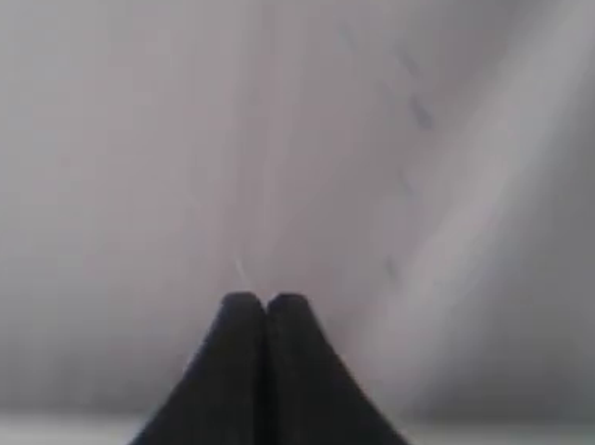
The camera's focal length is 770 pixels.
* **pixel 96,128 depth estimate:** 64.6cm
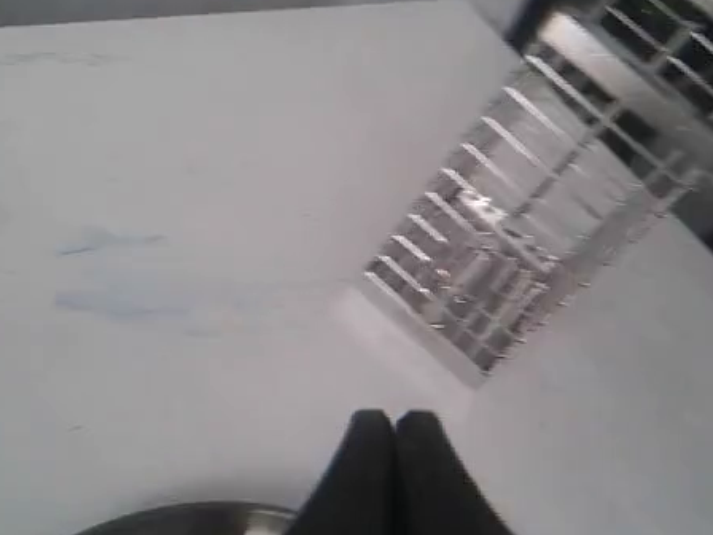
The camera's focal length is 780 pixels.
* **pixel 538,488 depth estimate:** 43.3cm
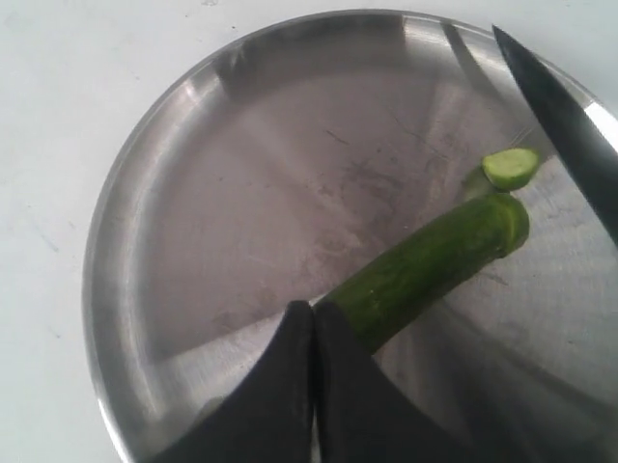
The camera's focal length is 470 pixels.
* **pixel 376,392 depth estimate:** 7.7cm
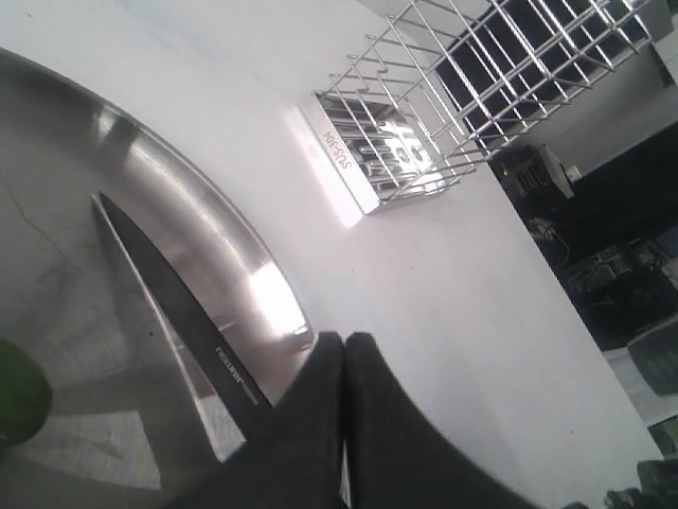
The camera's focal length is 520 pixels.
* **pixel 350,328 depth estimate:** 28.3cm
